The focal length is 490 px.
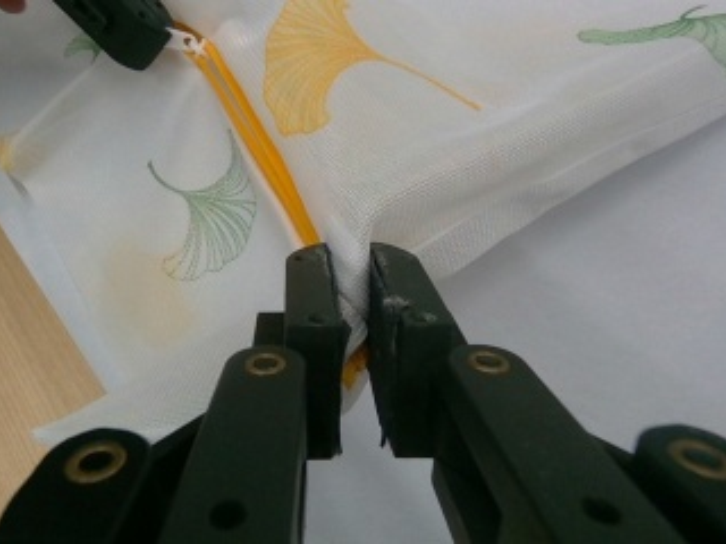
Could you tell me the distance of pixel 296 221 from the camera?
14.7cm

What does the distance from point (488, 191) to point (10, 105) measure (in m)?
0.244

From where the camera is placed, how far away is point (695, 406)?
0.143 metres

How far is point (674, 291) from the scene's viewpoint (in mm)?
155

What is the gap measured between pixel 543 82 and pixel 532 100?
2.4 centimetres

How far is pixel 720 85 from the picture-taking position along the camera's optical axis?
0.577 ft

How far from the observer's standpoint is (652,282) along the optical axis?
0.157 m

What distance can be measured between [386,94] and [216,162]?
7.3 centimetres

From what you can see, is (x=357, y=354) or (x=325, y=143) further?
(x=325, y=143)

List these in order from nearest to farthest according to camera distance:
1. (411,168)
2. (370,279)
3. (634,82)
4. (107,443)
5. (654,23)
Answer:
(107,443)
(370,279)
(411,168)
(634,82)
(654,23)

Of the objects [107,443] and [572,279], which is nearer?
[107,443]

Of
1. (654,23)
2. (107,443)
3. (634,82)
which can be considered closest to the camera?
(107,443)

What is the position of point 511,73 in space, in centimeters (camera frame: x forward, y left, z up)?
(18.9, -5.5, 7.4)

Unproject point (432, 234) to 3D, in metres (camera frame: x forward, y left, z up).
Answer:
(0.134, -0.018, 0.010)

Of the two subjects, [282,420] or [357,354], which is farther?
[357,354]

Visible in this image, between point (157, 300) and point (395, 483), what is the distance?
0.106 metres

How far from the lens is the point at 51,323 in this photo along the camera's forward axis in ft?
0.663

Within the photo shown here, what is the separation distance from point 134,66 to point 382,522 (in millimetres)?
189

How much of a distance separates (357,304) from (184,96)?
156 mm

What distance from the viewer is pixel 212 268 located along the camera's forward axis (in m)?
0.178

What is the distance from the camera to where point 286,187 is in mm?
156

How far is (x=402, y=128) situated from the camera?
15.6 centimetres

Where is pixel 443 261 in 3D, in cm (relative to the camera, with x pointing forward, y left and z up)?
(14.4, -2.3, 0.3)
